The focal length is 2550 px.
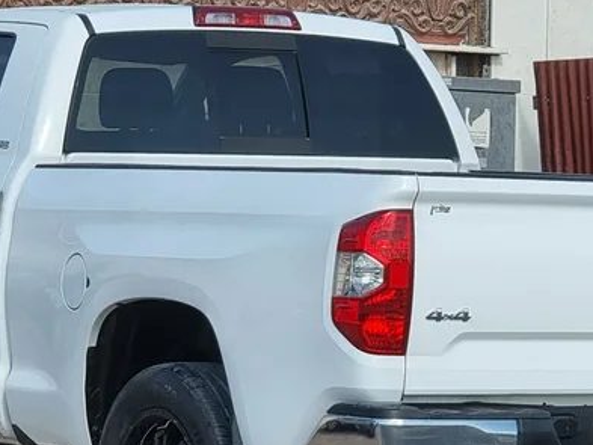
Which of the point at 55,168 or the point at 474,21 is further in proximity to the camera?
the point at 474,21

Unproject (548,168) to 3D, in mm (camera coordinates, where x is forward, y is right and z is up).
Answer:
(16211, 1603, 346)

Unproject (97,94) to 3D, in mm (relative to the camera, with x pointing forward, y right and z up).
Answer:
(8982, -698, 450)

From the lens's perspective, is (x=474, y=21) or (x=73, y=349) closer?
(x=73, y=349)

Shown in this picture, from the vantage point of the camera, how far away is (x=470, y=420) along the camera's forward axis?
7.25m

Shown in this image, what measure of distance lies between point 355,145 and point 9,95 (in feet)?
4.27

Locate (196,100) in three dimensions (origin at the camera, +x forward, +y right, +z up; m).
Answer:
(9.15, -0.36, 0.44)

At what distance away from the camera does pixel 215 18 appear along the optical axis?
9260 millimetres

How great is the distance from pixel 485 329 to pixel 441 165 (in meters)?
2.28

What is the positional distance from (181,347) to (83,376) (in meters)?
0.33

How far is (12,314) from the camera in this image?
8.69 meters

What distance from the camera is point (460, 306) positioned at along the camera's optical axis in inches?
286

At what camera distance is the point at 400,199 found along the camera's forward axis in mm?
7158

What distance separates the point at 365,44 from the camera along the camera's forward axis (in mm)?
9621

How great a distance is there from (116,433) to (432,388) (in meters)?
1.33

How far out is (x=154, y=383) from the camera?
797 centimetres

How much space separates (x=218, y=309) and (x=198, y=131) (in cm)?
150

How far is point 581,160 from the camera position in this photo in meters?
16.0

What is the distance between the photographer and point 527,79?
16771mm

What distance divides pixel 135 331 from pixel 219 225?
78 cm
